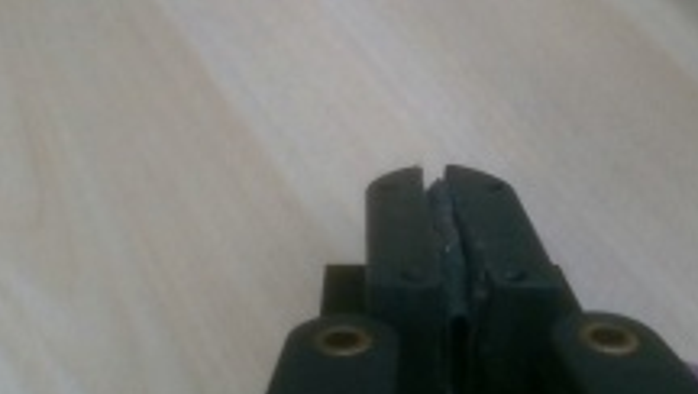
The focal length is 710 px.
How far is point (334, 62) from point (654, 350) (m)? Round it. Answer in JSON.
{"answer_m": 0.10}
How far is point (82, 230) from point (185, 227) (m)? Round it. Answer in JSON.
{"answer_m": 0.02}
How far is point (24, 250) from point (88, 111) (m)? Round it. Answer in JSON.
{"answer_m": 0.03}
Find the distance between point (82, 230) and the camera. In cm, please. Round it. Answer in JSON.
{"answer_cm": 14}
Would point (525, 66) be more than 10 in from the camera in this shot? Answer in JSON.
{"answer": false}
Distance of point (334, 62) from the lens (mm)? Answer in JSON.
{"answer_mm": 151}
